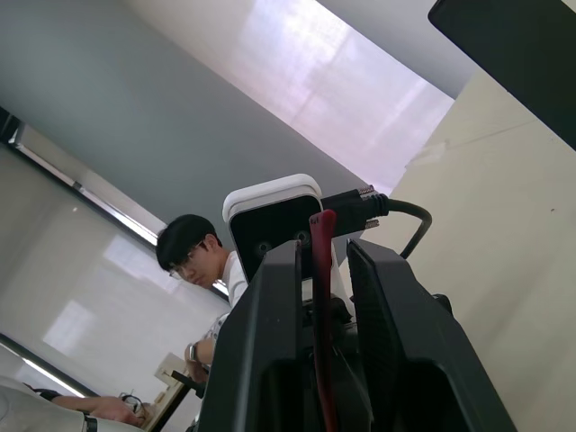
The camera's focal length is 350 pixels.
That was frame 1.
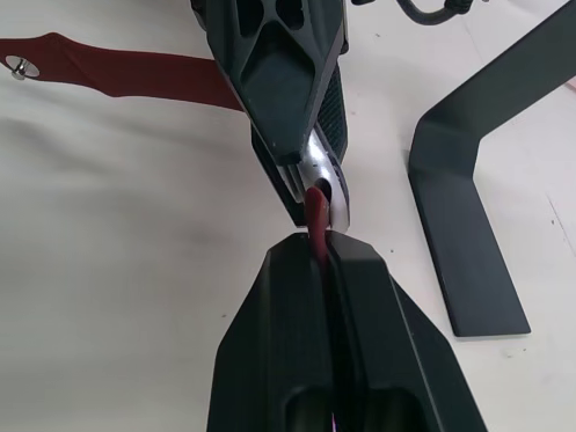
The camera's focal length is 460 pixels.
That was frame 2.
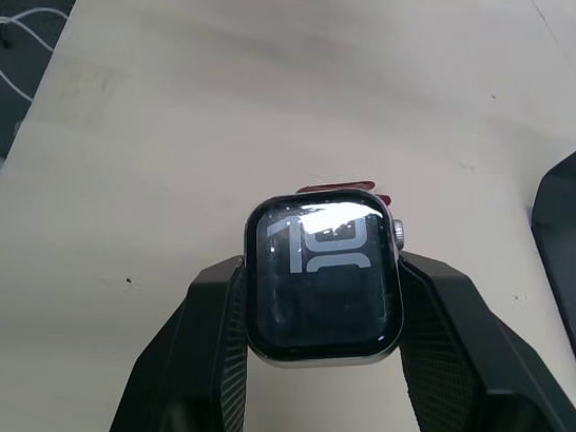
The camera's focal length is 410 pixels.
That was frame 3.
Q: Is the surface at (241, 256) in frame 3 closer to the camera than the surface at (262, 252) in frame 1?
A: Yes
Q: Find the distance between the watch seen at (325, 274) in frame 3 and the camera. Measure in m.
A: Approx. 0.09 meters
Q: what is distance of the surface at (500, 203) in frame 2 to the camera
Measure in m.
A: Approx. 0.30 meters
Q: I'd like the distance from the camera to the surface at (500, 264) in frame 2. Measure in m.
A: Approx. 0.26 meters
